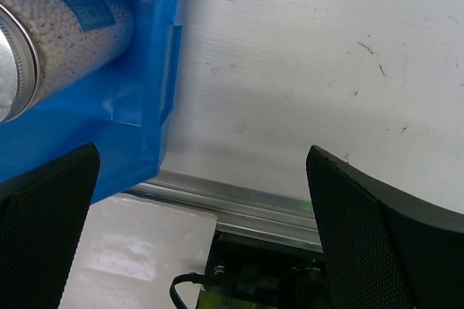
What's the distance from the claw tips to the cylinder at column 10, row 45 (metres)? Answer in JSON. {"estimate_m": 0.087}
